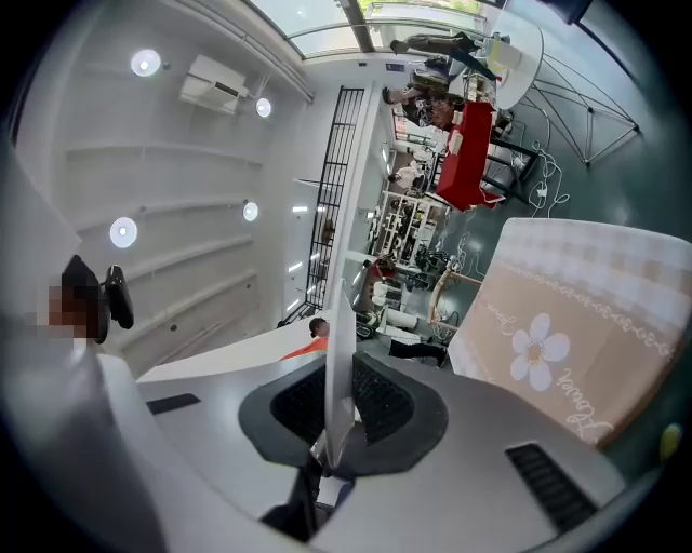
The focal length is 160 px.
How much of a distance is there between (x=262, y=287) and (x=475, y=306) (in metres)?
7.88

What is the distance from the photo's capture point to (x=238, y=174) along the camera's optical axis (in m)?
4.13

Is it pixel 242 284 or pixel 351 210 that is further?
pixel 242 284

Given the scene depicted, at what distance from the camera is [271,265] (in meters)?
6.52

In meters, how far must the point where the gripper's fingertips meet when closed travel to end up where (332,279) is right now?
5.31

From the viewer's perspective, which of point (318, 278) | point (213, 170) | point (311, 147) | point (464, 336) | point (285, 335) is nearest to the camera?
point (464, 336)

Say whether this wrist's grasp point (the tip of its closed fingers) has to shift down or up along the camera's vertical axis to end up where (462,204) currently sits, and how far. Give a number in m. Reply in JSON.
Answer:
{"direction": "up", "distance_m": 0.746}

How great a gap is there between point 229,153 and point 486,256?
20.362 feet

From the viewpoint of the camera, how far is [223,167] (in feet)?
11.81

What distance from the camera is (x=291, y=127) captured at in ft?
13.60

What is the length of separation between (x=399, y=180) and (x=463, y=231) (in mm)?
1722

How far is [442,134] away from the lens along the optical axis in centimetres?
415.9

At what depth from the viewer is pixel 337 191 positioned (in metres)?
4.76

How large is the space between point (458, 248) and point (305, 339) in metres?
3.03

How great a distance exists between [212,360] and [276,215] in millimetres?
5046

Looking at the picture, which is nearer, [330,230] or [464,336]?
[464,336]

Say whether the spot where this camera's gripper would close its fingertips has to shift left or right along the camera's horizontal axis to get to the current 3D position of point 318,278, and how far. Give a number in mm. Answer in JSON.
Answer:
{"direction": "left", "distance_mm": 1083}

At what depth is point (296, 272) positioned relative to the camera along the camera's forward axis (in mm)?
8111

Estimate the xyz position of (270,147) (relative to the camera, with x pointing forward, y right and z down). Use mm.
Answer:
(4500, -2639, -4292)

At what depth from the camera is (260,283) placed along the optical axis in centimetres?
692.8

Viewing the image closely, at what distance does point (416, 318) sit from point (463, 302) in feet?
5.38

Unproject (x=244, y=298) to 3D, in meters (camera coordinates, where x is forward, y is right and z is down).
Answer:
(6.272, -4.387, 1.098)

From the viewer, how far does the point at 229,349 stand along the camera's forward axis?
231.0cm

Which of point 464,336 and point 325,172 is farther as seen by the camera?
point 325,172

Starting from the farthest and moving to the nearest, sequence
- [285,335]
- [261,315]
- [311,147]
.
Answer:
[261,315]
[311,147]
[285,335]

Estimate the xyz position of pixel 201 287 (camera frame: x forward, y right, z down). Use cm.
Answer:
(438.8, -487.0, 50.0)

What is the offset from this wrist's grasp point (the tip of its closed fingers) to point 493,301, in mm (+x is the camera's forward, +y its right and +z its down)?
(340, 500, 46)
